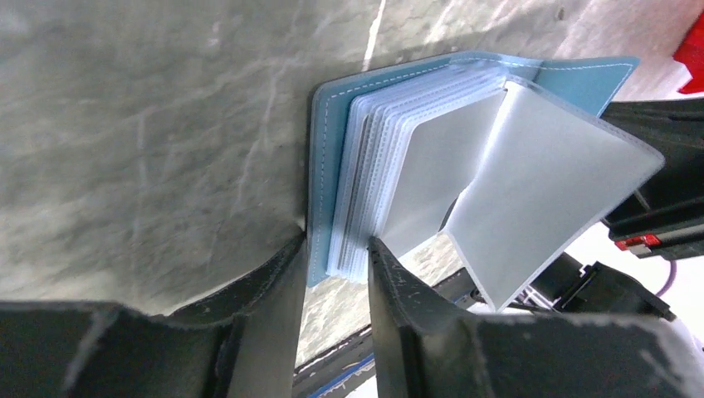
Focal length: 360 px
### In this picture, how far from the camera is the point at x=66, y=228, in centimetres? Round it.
9

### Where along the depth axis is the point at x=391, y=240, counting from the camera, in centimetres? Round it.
16

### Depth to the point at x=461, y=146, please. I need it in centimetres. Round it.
14

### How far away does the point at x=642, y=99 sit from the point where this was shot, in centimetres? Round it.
41

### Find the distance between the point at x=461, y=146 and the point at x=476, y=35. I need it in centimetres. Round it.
4

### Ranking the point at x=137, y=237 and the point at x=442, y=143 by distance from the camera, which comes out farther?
point at x=442, y=143

